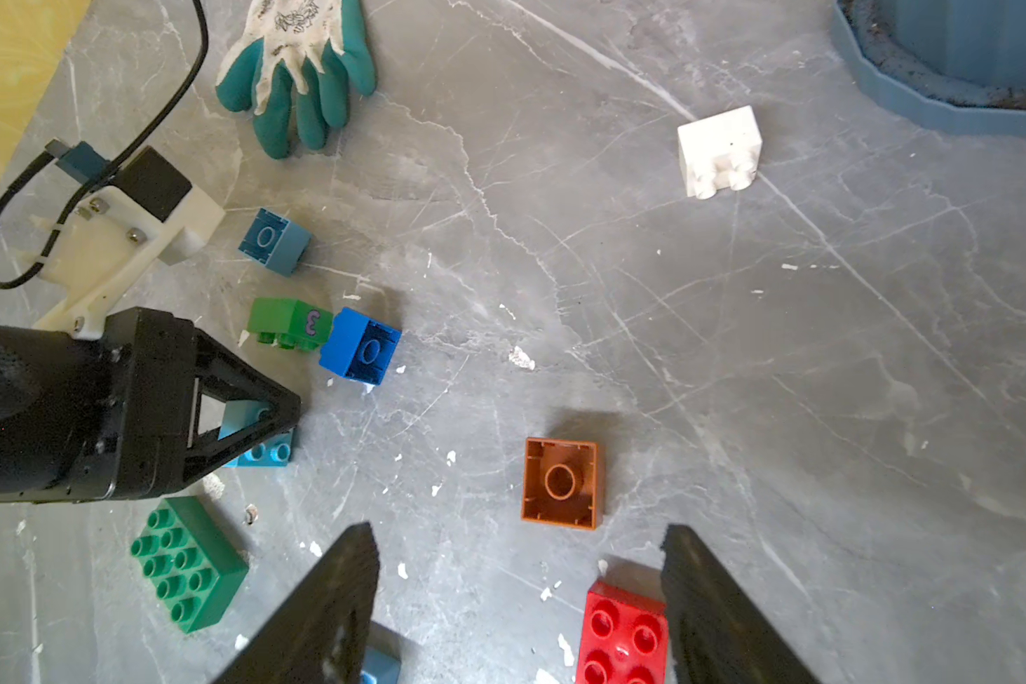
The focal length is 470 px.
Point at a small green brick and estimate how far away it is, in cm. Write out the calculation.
Position in the image: (191, 563)
Opposite edges: (149, 514), (224, 611)
Size in the image = sqrt((224 - 149)^2 + (611 - 514)^2) = 123 px
Real size: about 6.7 cm
Depth = focal length * real size / size in the image = 470 * 6.7 / 123 = 25.6 cm
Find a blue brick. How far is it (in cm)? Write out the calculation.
Position in the image: (360, 350)
Opposite edges: (330, 335), (390, 361)
Size in the image = sqrt((390 - 330)^2 + (361 - 335)^2) = 65 px
Real size: about 3.7 cm
Depth = focal length * real size / size in the image = 470 * 3.7 / 65 = 26.8 cm
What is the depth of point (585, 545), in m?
0.21
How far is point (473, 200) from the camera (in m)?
0.29
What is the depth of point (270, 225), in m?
0.31
